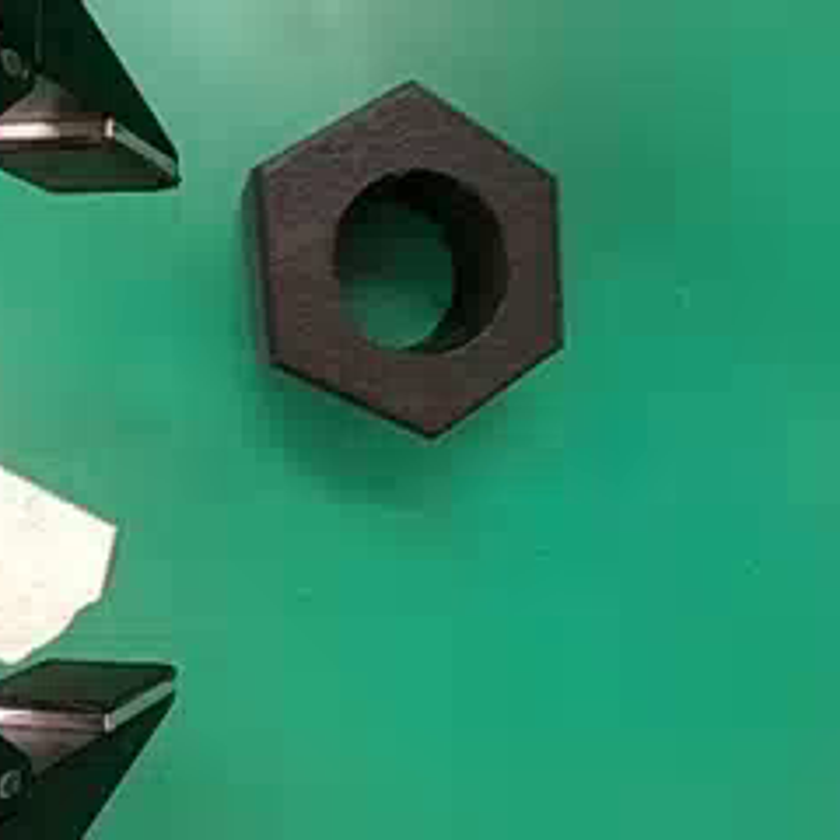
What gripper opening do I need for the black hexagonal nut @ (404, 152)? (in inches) approx. 3 in
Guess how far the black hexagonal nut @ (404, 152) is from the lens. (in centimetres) approx. 20 cm
